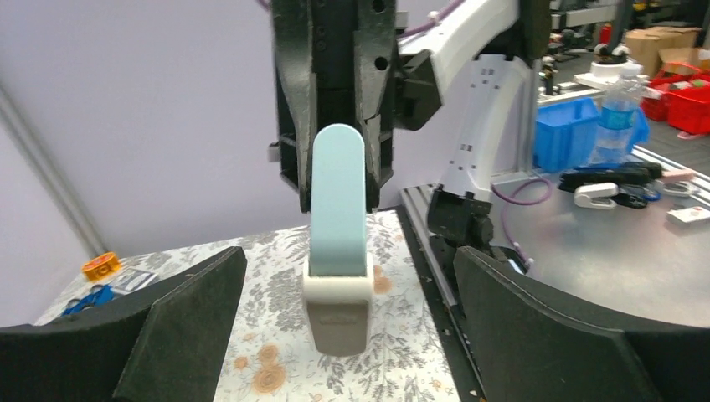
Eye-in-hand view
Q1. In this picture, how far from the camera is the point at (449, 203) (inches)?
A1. 20.1in

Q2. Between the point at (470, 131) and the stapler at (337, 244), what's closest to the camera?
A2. the stapler at (337, 244)

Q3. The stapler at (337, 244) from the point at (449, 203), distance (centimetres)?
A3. 40.0cm

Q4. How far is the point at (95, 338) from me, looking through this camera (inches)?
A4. 2.4in

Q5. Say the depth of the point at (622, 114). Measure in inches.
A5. 28.0in

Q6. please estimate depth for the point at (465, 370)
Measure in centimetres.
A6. 44.6cm

